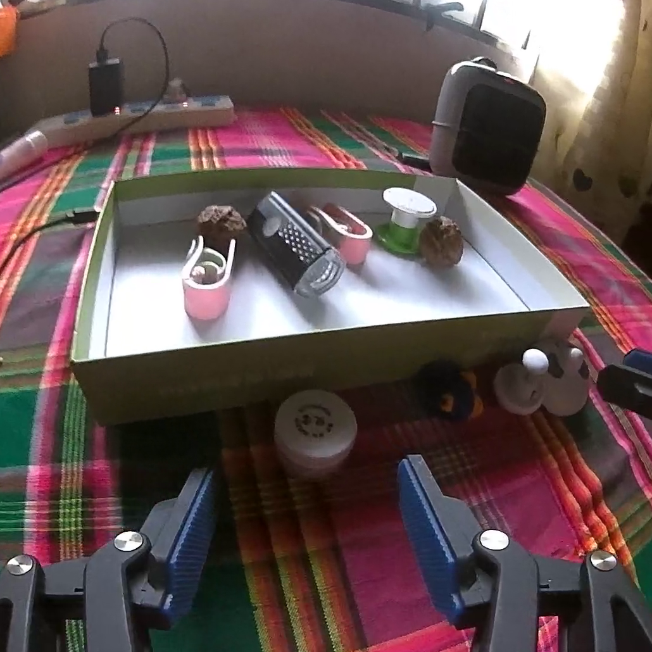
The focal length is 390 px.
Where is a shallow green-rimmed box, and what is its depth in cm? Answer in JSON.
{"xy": [245, 371], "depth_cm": 12.8}
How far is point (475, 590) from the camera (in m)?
0.063
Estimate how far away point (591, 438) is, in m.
0.161
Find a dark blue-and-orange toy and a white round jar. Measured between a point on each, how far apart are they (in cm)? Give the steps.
Dark blue-and-orange toy: pixel (448, 390), depth ≈ 14.9 cm
White round jar: pixel (314, 434), depth ≈ 12.3 cm
Difference in the image plane ≈ 5.5 cm
Depth difference = 14.9 - 12.3 = 2.6 cm
Distance = √(difference in the image plane² + depth difference²) = √(5.5² + 2.6²) = 6.1 cm
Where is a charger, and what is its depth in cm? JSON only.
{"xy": [106, 88], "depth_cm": 31.8}
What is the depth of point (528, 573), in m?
0.061
